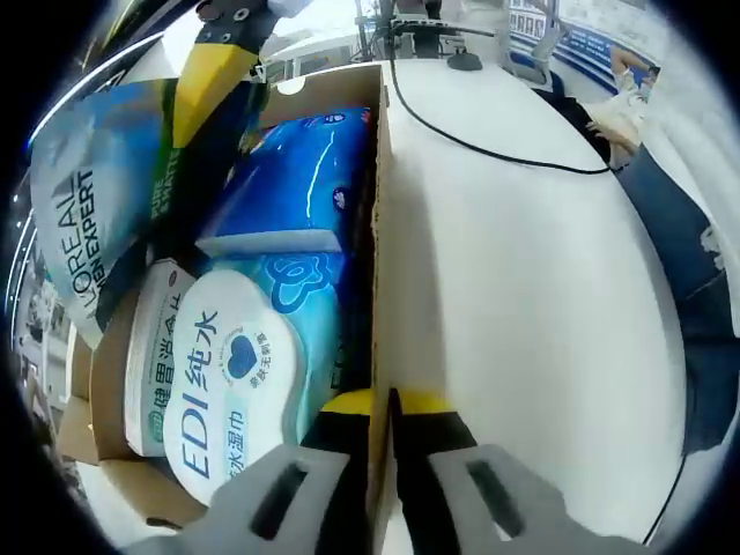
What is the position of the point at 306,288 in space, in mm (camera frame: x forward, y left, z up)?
(95, 31, -3)

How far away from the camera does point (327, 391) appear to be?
0.09 metres

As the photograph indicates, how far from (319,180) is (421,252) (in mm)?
80

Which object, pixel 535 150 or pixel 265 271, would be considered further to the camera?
pixel 535 150

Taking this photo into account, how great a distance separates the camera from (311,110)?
0.531 ft

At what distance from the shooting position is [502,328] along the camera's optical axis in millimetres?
131

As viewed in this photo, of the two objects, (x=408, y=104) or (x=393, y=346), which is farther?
(x=408, y=104)

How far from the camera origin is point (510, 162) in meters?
0.20

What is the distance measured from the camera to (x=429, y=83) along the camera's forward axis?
305 millimetres

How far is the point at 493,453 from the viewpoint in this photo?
0.164 feet

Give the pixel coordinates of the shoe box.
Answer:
(377,230)

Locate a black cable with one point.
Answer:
(486, 152)

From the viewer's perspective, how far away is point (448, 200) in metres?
0.18

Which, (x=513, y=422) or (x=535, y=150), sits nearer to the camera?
(x=513, y=422)

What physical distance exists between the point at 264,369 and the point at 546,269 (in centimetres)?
17.5

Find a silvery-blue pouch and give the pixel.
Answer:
(86, 219)

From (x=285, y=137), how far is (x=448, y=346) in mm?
176

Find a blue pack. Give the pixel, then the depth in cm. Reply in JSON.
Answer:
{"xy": [295, 174], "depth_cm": 12.1}

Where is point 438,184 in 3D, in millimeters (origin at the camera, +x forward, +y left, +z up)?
(187, -45, 79)

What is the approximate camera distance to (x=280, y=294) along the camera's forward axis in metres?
0.10

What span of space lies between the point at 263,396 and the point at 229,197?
119mm
